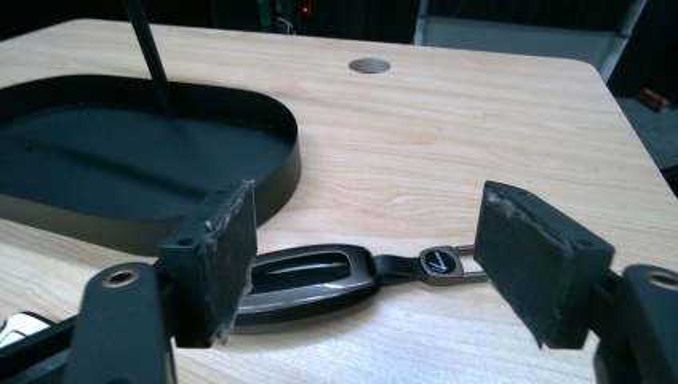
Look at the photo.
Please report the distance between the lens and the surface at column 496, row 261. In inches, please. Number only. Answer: 3.6
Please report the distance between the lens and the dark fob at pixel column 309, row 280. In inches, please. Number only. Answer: 6.6
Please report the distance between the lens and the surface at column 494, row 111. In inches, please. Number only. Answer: 12.7
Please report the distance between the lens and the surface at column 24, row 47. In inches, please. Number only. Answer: 18.3
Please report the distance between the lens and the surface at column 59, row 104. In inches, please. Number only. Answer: 13.0
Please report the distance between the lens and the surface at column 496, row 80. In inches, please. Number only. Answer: 14.7
